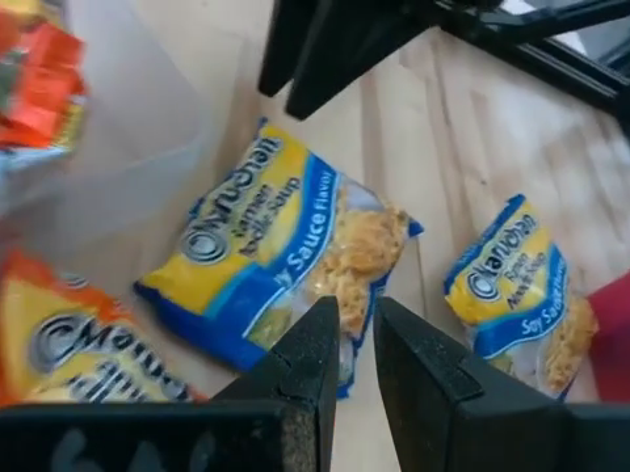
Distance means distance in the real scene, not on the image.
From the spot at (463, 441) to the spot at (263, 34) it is 334 millimetres.
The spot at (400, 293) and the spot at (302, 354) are 208 millimetres apart.
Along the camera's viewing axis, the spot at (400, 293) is 272 millimetres out.
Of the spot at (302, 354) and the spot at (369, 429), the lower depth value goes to the spot at (302, 354).
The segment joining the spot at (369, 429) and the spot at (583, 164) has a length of 406 millimetres.
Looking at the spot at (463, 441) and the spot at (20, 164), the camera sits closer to the spot at (463, 441).
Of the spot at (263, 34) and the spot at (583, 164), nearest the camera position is the spot at (263, 34).
